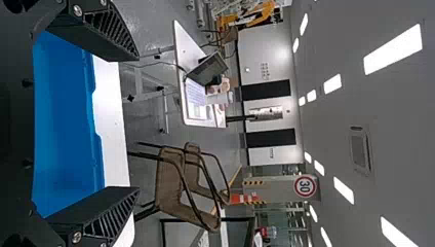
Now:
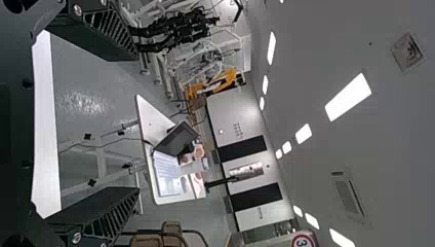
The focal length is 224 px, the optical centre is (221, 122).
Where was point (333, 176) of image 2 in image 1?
[352, 130]
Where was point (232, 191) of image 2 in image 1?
[248, 130]
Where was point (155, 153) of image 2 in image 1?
[187, 80]
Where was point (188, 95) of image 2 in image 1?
[219, 26]
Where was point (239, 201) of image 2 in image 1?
[254, 139]
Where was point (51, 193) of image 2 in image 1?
[116, 96]
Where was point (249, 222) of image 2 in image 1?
[260, 159]
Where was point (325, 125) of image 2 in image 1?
[359, 78]
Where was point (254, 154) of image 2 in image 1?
[277, 98]
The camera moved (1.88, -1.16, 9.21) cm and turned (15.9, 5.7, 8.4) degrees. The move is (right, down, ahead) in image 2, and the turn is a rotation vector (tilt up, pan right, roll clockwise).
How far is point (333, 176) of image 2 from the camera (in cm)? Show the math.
Same point in image 1: (352, 130)
Lens distortion: small
Without the rotation = (352, 130) rotated by (-15.9, -5.7, -8.4) degrees = (332, 174)
Parallax in y = 174 - 176 = -2 px, too small to triangulate
Estimated depth ≈ 418.1 cm
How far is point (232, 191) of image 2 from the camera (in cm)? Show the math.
Same point in image 1: (248, 130)
Lens distortion: small
Without the rotation = (248, 130) rotated by (-15.9, -5.7, -8.4) degrees = (232, 191)
Parallax in x = 232 - 232 = 0 px, too small to triangulate
Estimated depth ≈ 891.1 cm
